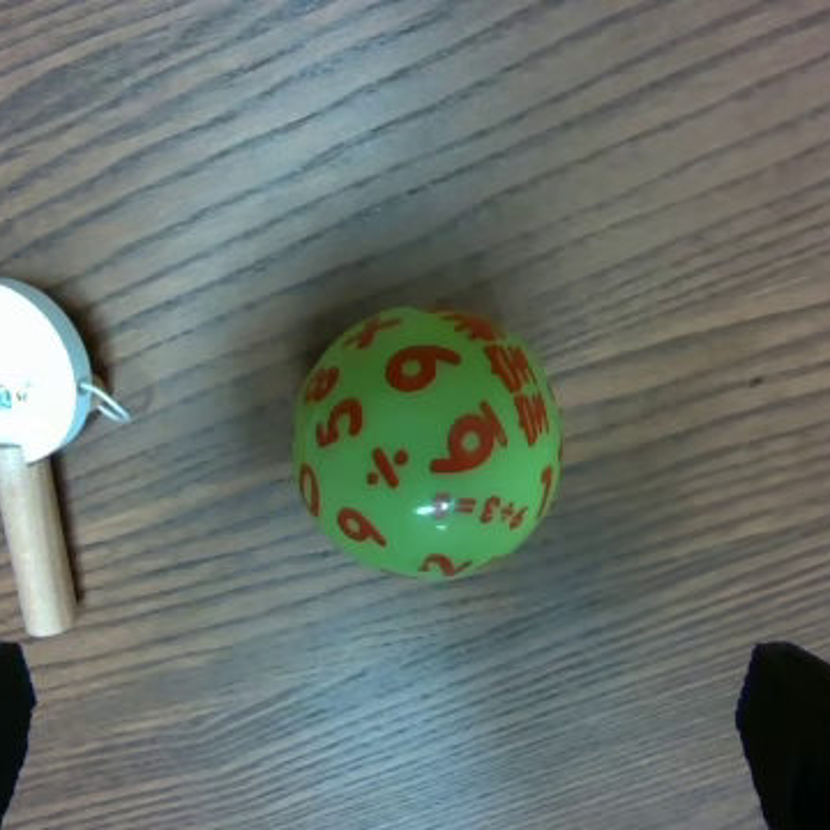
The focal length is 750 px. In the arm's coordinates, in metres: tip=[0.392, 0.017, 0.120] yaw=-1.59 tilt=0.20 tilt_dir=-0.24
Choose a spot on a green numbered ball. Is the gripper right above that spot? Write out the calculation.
Green numbered ball: pixel (429, 416)
Going straight down, the gripper lands at: (361, 507)
Error right in the image ≈ 0.014 m
Error up in the image ≈ 0.020 m
Image right, in the arm's axes = (cos(yaw), sin(yaw)) = (cos(-1.59), sin(-1.59)) = (-0.019, -1.000)
Image up, in the arm's axes = (-sin(yaw), cos(yaw)) = (1.000, -0.019)
Move = error right * image right + error up * image up = 0.014 * (-0.019, -1.000) + 0.020 * (1.000, -0.019) = (0.020, -0.014) m
New position = tip + move = (0.392, 0.017) + (0.020, -0.014) = (0.412, 0.003) m
Distance to move = sqrt(0.020^2 + (-0.014)^2) = 0.024 m
Lined up (within 0.02 m)? 0.024 >= 0.02, so no
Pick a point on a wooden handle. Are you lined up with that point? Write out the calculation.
Wooden handle: pixel (24, 480)
Going straight down, the gripper lands at: (361, 507)
Error right in the image ≈ -0.092 m
Error up in the image ≈ -0.011 m, after correcting for the viewing angle (in raw pixels, the point is above the landing spot)
Image right, in the arm's axes = (cos(yaw), sin(yaw)) = (cos(-1.59), sin(-1.59)) = (-0.019, -1.000)
Image up, in the arm's axes = (-sin(yaw), cos(yaw)) = (1.000, -0.019)
Move = error right * image right + error up * image up = -0.092 * (-0.019, -1.000) + (-0.011) * (1.000, -0.019) = (-0.009, 0.092) m
New position = tip + move = (0.392, 0.017) + (-0.009, 0.092) = (0.383, 0.109) m
Distance to move = sqrt((-0.009)^2 + 0.092^2) = 0.092 m
Lined up (within 0.02 m)? 0.092 >= 0.02, so no
